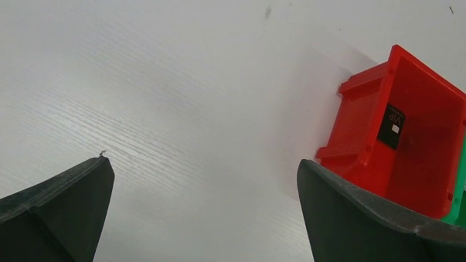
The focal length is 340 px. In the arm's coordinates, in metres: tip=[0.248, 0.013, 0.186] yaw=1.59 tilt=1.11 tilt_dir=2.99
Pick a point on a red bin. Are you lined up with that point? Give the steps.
Red bin: at (392, 150)
Where the gripper would land if it went straight down: (149, 178)
Gap right in the picture: about 0.305 m
Gap up in the picture: about 0.041 m
Picture right, in the arm's axes = (cos(yaw), sin(yaw)) = (cos(1.59), sin(1.59)) = (-0.019, 1.000)
Picture up, in the arm's axes = (-sin(yaw), cos(yaw)) = (-1.000, -0.019)
Move = gap right * picture right + gap up * picture up = 0.305 * (-0.019, 1.000) + 0.041 * (-1.000, -0.019) = (-0.047, 0.304) m
Target = tip + move = (0.248, 0.013) + (-0.047, 0.304) = (0.201, 0.317) m
Distance to move = sqrt((-0.047)^2 + 0.304^2) = 0.308 m
Lined up (within 0.02 m)? 0.308 >= 0.02, so no
